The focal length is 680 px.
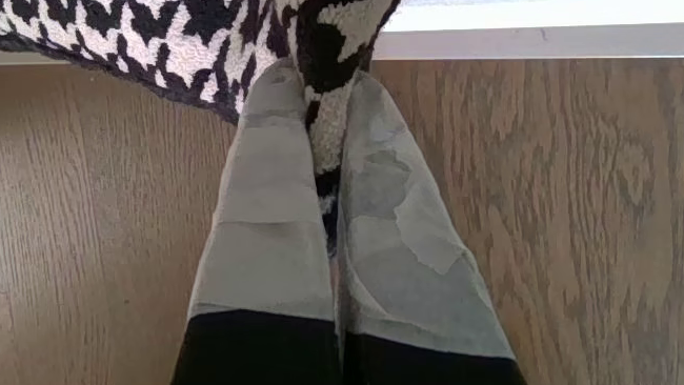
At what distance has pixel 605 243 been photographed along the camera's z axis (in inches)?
14.19

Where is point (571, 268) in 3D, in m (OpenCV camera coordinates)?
(0.116, 0.038, 0.371)

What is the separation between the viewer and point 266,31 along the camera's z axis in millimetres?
144

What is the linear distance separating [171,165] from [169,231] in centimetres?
5.0

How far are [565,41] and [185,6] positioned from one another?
0.590ft

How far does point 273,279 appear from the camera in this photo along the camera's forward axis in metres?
0.09

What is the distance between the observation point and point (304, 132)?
0.11m

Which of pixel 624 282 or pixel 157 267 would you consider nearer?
pixel 624 282

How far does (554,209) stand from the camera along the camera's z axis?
1.198 ft

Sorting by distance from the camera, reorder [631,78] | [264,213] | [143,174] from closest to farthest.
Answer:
[264,213], [631,78], [143,174]

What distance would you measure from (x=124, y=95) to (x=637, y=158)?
0.31m

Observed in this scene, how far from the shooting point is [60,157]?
1.631 ft

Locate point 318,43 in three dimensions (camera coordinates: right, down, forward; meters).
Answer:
(-0.004, -0.027, 0.120)

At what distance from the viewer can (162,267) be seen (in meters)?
0.49

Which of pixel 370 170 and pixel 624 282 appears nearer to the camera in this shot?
pixel 370 170

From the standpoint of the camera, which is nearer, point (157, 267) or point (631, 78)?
point (631, 78)

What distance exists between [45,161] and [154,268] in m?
0.12

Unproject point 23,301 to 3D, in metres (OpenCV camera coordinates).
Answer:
(-0.275, 0.095, 0.568)

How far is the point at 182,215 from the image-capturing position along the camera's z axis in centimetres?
46.6

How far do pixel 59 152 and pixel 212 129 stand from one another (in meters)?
0.14

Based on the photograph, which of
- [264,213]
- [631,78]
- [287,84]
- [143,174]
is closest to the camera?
[264,213]

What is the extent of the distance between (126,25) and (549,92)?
0.23m

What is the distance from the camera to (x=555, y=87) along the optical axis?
1.128ft
